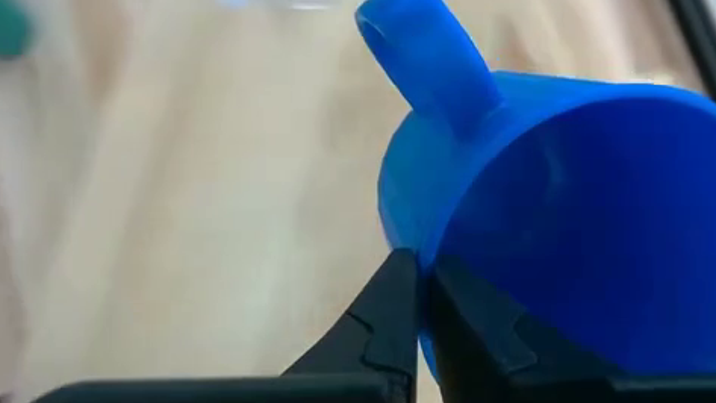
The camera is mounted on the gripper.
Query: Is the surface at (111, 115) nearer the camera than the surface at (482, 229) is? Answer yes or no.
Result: No
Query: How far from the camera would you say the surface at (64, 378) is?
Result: 9.9 inches
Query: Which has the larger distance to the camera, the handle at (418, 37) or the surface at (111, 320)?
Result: The surface at (111, 320)
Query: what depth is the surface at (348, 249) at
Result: 9.8 inches
